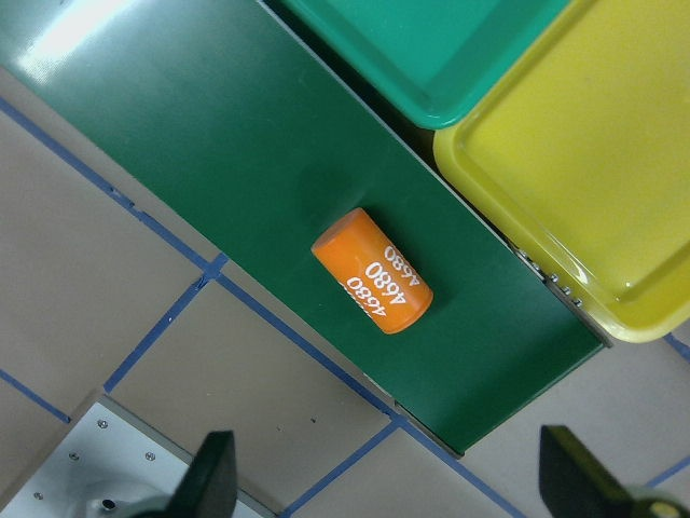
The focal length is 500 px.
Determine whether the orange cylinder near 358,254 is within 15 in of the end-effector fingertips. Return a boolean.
true
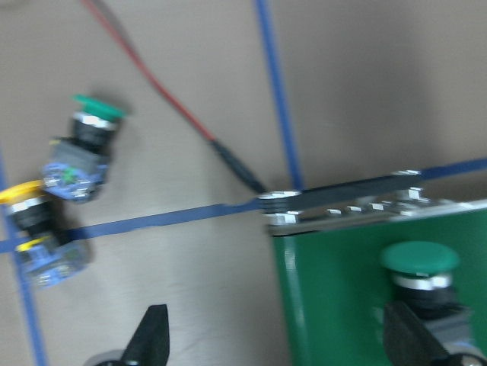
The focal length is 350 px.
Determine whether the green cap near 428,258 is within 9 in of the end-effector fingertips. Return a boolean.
true
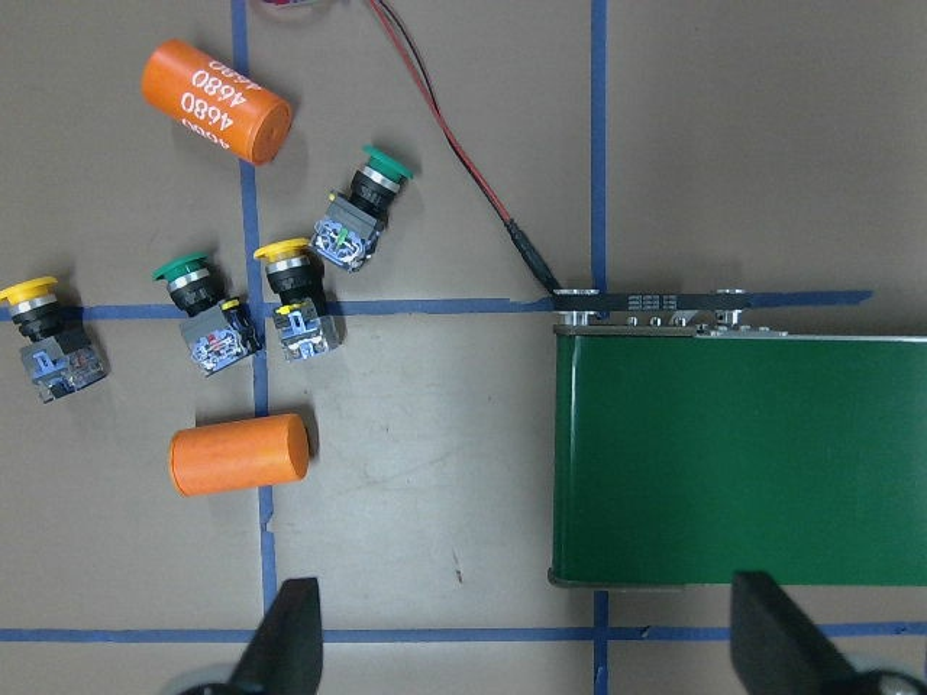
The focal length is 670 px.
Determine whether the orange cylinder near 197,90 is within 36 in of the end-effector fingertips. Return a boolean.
true
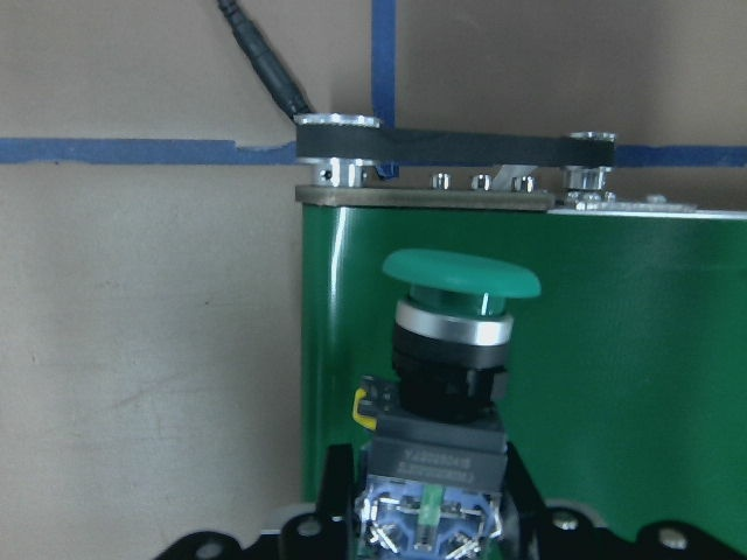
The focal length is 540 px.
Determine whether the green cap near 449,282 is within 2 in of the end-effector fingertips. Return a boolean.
false
